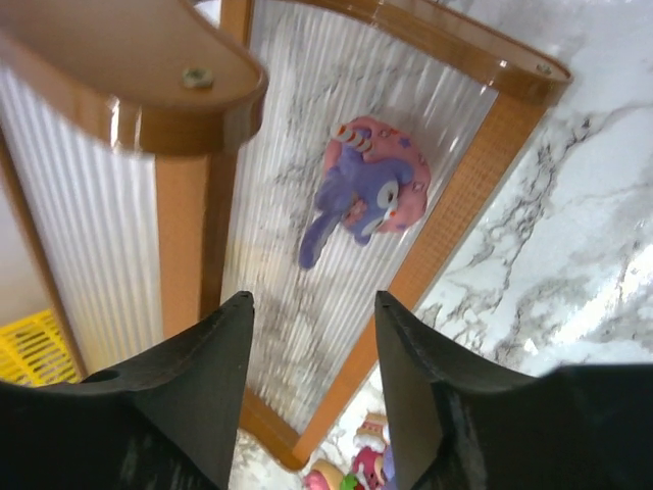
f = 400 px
Query: Depth of the spot at 51,271 minus depth of the spot at 161,167? Answer in cm. No need to be exact. Don't use digits.
Result: Fourteen centimetres.
Query: How much distance separates the camera from the spot at 268,365? Answer in cm. No need to be exact. Don't use digits.
Result: Forty-six centimetres.
Query: How far back from the lens is the spot at 575,191? Answer in cm. No need to be exact. Don't use digits.
Result: Nineteen centimetres.
Query: how about the spot at 482,167, is it farther than 10 centimetres from the camera
Result: Yes.
Query: Let me know the depth of the spot at 409,375. Answer in cm. No need to be exact. Don't use digits.
Result: Eight centimetres.
